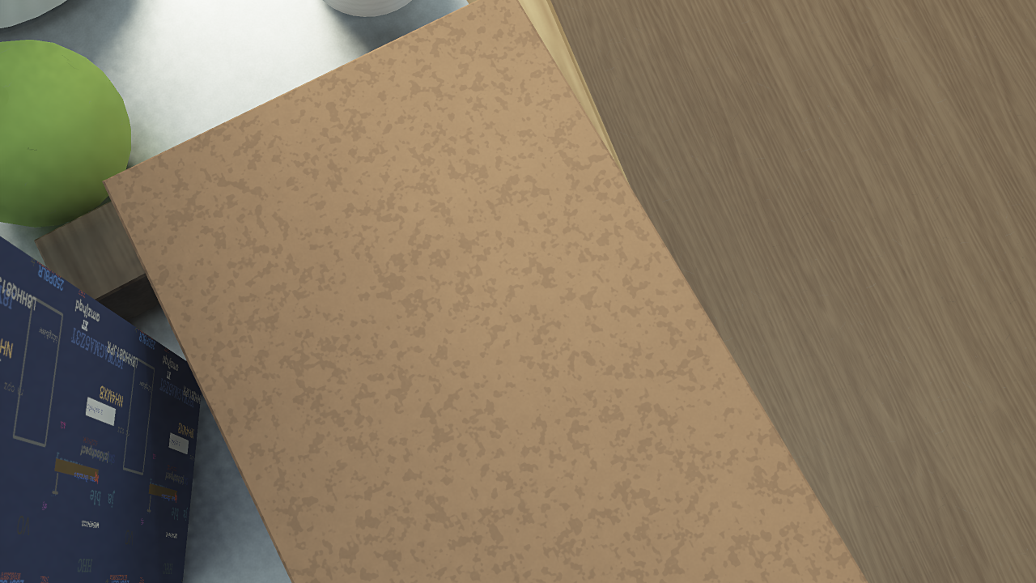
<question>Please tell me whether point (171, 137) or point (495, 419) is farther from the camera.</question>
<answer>Point (171, 137) is deeper.</answer>
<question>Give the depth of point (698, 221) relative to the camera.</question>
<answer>Roughly 132.6cm.</answer>
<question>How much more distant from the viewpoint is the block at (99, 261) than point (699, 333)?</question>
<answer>The block at (99, 261) is 5.2cm farther back.</answer>
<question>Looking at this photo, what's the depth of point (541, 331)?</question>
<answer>Roughly 31.5cm from the viewpoint.</answer>
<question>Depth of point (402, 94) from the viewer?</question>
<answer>That's 33.4cm.</answer>
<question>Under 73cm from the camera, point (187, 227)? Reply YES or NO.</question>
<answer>YES</answer>
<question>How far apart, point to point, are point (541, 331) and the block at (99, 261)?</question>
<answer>I'd say 15.7cm.</answer>
